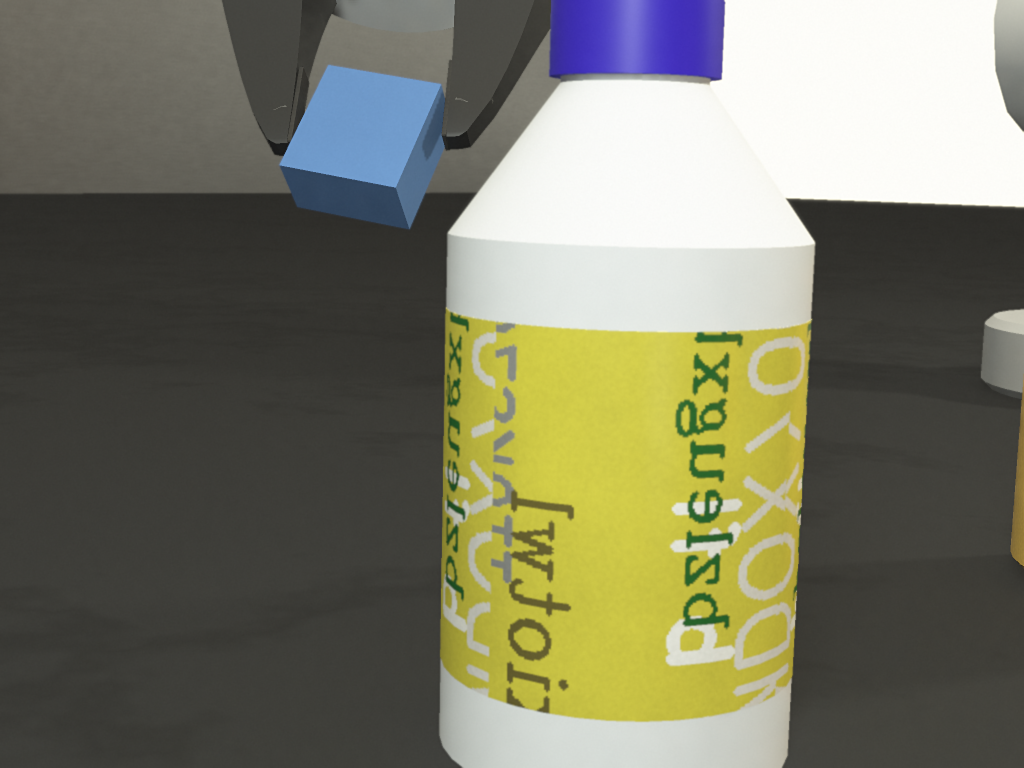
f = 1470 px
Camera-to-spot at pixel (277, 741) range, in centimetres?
26.5 cm.
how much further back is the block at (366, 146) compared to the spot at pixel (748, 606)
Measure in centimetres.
11.0 cm.
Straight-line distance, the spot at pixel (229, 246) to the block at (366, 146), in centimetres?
139.3 cm.
